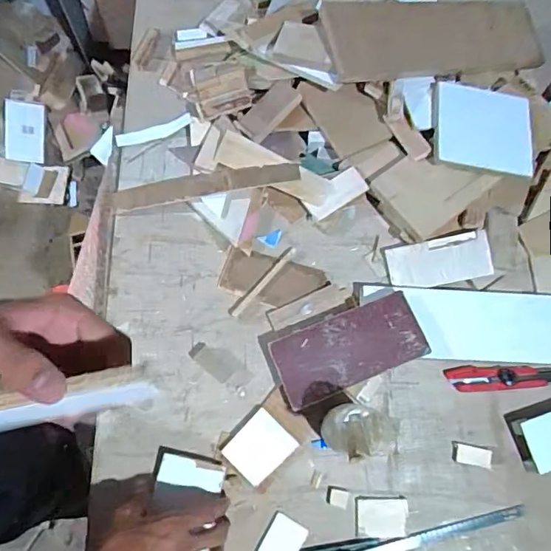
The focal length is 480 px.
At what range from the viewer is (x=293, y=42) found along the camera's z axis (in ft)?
2.280

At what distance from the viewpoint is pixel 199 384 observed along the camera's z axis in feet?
2.083

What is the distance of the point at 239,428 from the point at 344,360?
16.0cm

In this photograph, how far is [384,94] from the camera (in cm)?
71.1

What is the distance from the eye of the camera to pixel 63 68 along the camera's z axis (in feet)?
4.874

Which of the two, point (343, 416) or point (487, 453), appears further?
point (487, 453)

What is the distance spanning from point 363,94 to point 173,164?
0.299m

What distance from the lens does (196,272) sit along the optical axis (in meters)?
0.679

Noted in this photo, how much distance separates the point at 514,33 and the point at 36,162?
4.228 ft

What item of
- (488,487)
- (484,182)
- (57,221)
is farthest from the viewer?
(57,221)

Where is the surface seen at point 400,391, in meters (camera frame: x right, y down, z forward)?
(0.168, 0.156, 0.648)

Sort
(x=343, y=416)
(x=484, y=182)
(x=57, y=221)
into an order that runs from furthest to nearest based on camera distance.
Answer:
(x=57, y=221) > (x=484, y=182) > (x=343, y=416)

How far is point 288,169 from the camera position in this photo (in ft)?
2.220

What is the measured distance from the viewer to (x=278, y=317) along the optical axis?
0.658 metres

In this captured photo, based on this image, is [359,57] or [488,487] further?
[359,57]

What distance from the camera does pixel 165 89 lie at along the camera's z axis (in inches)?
30.10

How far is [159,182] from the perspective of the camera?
0.714 m

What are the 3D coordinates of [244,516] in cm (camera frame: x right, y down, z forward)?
(-3.8, 29.3, 58.8)

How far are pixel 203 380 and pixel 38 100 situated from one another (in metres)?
1.231

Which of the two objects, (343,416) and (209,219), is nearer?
(343,416)

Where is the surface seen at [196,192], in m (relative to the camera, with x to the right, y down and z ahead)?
(-0.111, -0.116, 0.674)

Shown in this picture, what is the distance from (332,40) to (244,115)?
0.159 meters

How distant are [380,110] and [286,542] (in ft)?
1.974
